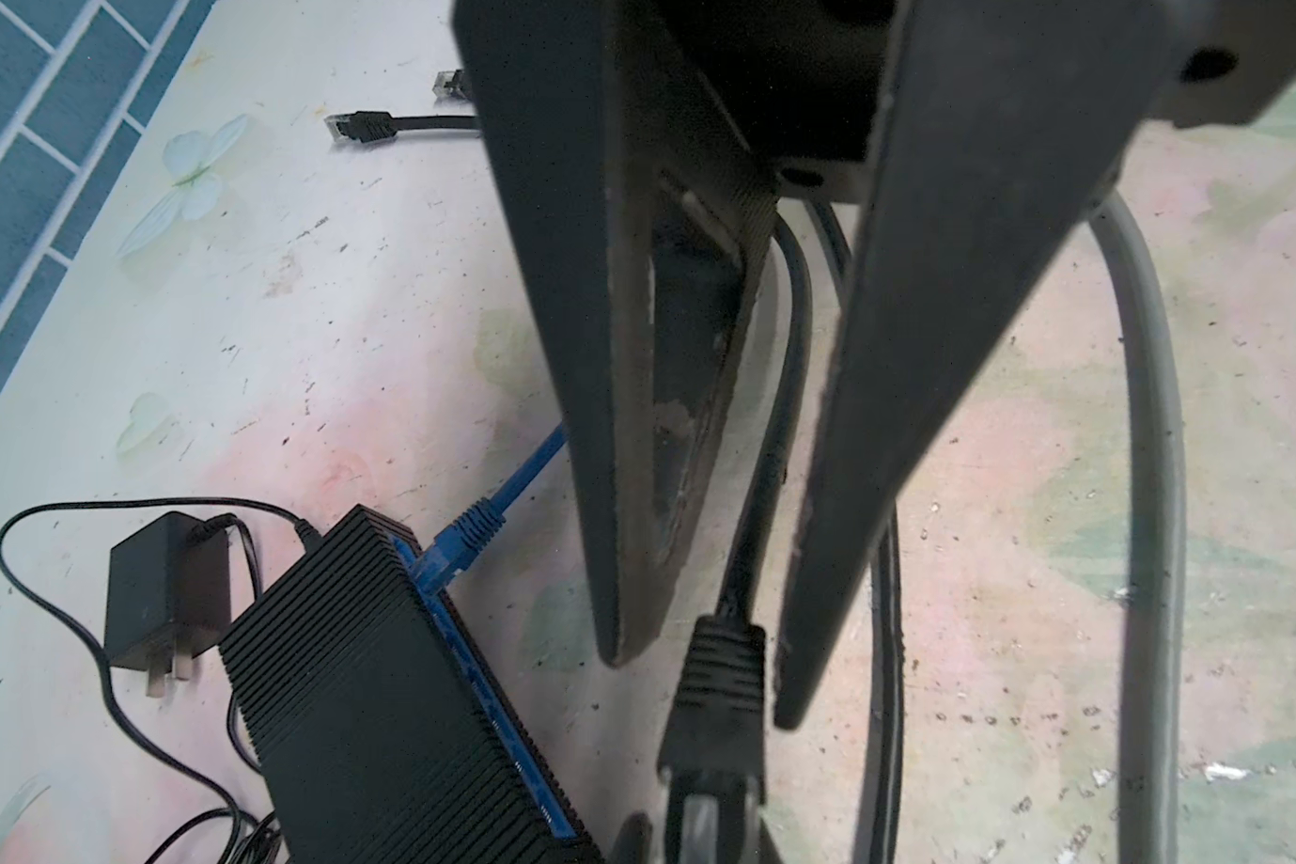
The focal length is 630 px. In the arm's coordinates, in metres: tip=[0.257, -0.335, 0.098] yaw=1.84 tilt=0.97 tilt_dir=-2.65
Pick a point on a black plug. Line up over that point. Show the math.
Black plug: pixel (714, 738)
Spot straight below the gripper: (786, 829)
Gap right in the image ≈ 0.011 m (measured in the arm's xy plane; from this camera angle, the point appears left of the landing spot)
Gap up in the image ≈ 0.011 m
Image right, in the arm's axes = (cos(yaw), sin(yaw)) = (cos(1.84), sin(1.84)) = (-0.266, 0.964)
Image up, in the arm's axes = (-sin(yaw), cos(yaw)) = (-0.964, -0.266)
Move = gap right × image right + gap up × image up = 0.011 × (-0.266, 0.964) + 0.011 × (-0.964, -0.266) = (-0.014, 0.008) m
New position = tip + move = (0.257, -0.335) + (-0.014, 0.008) = (0.243, -0.327) m
Length of the move = √((-0.014)² + 0.008²) = 0.016 m
Lined up already (within 0.02 m)? 0.016 < 0.02, so yes
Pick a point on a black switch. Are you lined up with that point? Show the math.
Black switch: pixel (395, 738)
Spot straight below the gripper: (786, 829)
Gap right in the image ≈ -0.110 m
Gap up in the image ≈ 0.024 m
Image right, in the arm's axes = (cos(yaw), sin(yaw)) = (cos(1.84), sin(1.84)) = (-0.266, 0.964)
Image up, in the arm's axes = (-sin(yaw), cos(yaw)) = (-0.964, -0.266)
Move = gap right × image right + gap up × image up = -0.110 × (-0.266, 0.964) + 0.024 × (-0.964, -0.266) = (0.006, -0.112) m
New position = tip + move = (0.257, -0.335) + (0.006, -0.112) = (0.263, -0.447) m
Length of the move = √(0.006² + (-0.112)²) = 0.112 m
Lined up (within 0.02 m)? 0.112 ≥ 0.02, so no
